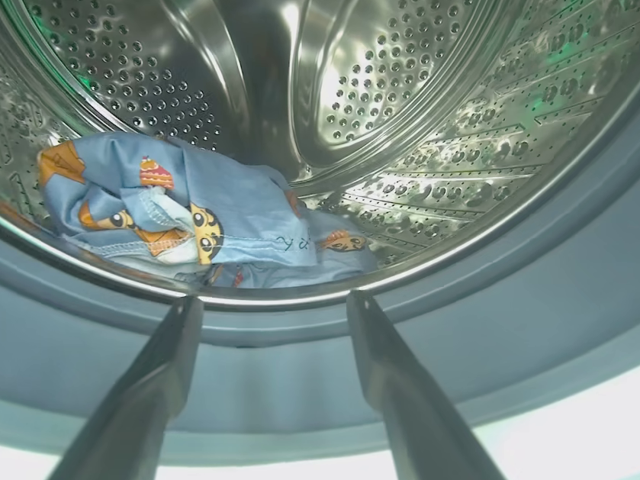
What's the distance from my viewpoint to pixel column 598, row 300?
14.4 centimetres

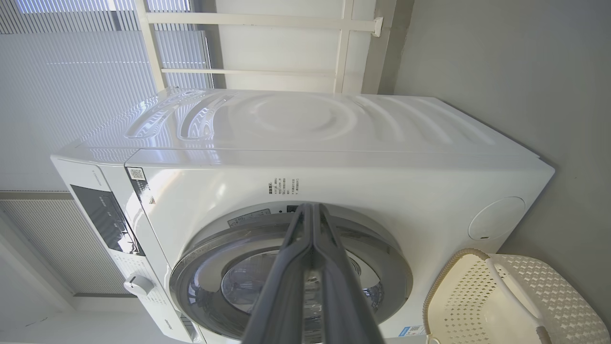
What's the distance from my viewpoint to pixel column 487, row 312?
50.1 centimetres

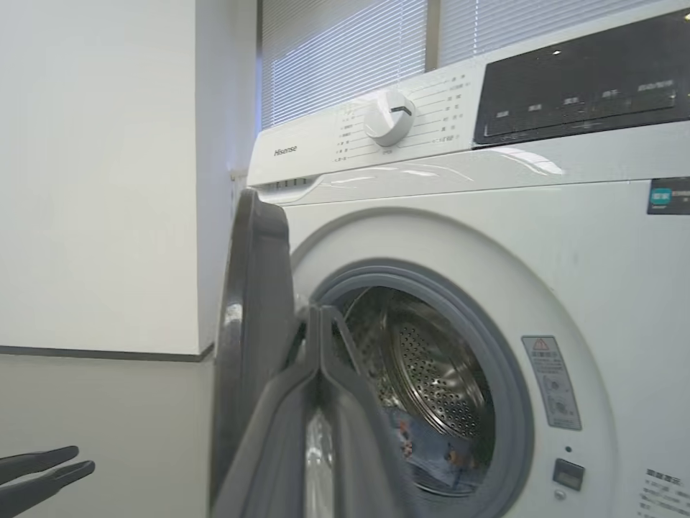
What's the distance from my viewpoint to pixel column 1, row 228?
119.5 centimetres

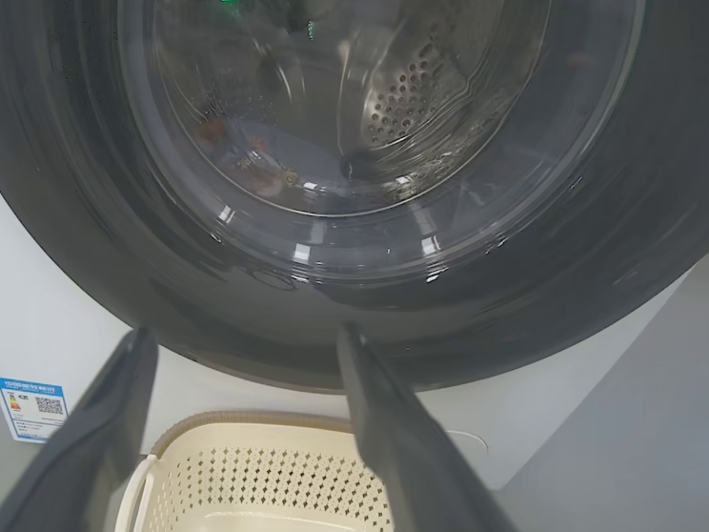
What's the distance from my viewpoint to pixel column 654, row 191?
31.2 centimetres

